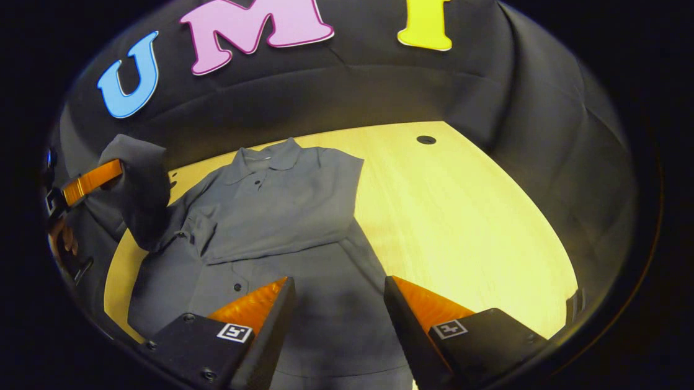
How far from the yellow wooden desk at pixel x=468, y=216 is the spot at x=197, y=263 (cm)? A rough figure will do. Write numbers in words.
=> Forty-seven centimetres.
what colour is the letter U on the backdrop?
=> Light blue
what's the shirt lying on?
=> The shirt is lying on the light wooden table.
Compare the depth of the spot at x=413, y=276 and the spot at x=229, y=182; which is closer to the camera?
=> The spot at x=413, y=276.
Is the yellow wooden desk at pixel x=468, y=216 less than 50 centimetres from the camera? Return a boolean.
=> True
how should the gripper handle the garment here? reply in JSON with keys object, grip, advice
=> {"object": "shirt", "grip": "light pinch on the fabric edge", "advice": "move slowly, avoid pulling on the buttons and smooth out wrinkles before folding"}
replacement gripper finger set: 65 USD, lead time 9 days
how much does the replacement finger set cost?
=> The replacement gripper finger set costs 65 USD.
